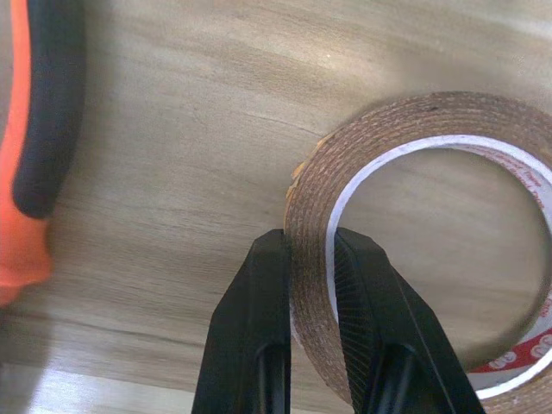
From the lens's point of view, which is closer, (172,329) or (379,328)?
(379,328)

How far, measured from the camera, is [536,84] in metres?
0.106

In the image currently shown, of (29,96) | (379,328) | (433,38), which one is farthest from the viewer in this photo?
(433,38)

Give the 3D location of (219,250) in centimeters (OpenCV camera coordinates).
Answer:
(-1.6, 1.3, 10.4)

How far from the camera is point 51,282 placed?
100 mm

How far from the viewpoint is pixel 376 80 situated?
102 mm

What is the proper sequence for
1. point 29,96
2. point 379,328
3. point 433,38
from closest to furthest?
point 379,328 → point 29,96 → point 433,38

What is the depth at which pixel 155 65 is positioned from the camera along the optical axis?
97mm

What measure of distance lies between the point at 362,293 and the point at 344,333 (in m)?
0.017

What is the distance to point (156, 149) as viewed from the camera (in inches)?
3.92

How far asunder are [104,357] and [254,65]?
0.327ft

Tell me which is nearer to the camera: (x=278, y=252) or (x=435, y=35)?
(x=278, y=252)

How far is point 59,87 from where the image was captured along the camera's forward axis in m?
0.086

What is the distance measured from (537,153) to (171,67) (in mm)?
107

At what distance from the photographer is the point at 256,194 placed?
10.3 cm

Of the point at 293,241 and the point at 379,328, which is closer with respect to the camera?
the point at 379,328

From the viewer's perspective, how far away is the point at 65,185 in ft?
0.319

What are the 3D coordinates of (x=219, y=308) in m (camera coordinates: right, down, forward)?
(-0.011, 0.020, 0.068)

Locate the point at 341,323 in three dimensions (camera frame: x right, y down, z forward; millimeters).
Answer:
(17, 29, 84)

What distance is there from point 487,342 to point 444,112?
0.076 m

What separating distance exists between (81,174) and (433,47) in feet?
0.365

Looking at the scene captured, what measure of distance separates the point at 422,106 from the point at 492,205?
46 millimetres

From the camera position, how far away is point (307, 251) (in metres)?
0.094
